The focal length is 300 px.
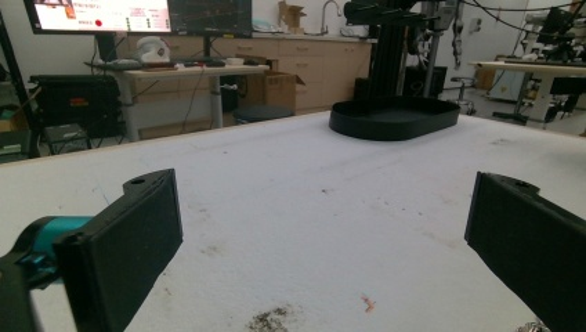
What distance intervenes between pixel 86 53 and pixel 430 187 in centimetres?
303.9

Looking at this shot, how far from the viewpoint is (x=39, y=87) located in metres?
2.057

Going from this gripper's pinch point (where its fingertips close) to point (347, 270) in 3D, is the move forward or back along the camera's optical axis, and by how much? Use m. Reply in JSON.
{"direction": "forward", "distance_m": 0.082}

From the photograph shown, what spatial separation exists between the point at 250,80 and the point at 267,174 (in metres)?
2.198

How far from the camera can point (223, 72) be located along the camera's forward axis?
153.6 centimetres

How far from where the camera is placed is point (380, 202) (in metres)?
0.281

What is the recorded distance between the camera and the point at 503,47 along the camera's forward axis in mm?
3723

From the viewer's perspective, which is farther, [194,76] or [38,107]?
[38,107]

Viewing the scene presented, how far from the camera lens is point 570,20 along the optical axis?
229.9 cm

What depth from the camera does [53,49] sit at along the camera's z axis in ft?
7.762

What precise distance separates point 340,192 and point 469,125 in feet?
1.377

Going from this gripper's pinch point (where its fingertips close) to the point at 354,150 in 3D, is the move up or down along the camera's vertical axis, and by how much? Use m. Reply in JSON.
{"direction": "up", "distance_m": 0.029}

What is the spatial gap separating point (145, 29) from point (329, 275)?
1.746 m

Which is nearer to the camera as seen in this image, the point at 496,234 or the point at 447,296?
the point at 496,234

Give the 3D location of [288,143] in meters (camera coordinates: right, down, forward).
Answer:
(-0.007, -0.033, 0.432)

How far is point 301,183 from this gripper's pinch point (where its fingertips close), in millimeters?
200

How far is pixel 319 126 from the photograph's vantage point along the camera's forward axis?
52.0 cm

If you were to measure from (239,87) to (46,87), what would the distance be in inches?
52.61

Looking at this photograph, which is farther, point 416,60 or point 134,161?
point 416,60

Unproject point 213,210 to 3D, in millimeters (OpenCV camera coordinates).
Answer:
(-68, 39, 258)

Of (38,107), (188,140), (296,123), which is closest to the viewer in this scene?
(188,140)

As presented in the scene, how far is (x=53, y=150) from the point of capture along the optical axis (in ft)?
4.557

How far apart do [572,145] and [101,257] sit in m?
0.649

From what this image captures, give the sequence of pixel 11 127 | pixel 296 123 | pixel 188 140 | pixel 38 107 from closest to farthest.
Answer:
pixel 188 140 → pixel 296 123 → pixel 11 127 → pixel 38 107

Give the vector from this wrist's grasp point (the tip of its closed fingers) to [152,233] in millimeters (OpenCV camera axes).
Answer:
(-45, 10, -38)

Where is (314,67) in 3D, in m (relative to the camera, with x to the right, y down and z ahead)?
(0.221, -1.026, 3.112)

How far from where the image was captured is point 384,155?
39.7 cm
